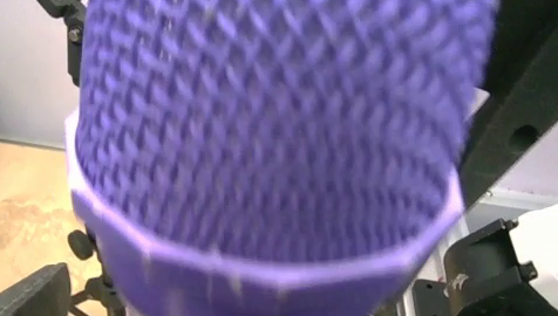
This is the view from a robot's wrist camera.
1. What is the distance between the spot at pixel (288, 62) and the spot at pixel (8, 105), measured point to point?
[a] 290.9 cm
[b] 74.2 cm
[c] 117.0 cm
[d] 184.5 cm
[b]
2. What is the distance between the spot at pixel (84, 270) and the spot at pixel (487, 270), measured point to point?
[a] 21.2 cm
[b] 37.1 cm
[b]
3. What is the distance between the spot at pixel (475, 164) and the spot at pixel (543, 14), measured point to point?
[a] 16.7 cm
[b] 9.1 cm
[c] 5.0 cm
[c]
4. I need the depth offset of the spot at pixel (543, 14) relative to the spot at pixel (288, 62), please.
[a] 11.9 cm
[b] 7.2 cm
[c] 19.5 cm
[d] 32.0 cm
[a]
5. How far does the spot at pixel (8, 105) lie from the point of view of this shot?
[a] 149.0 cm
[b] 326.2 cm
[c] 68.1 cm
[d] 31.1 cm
[c]
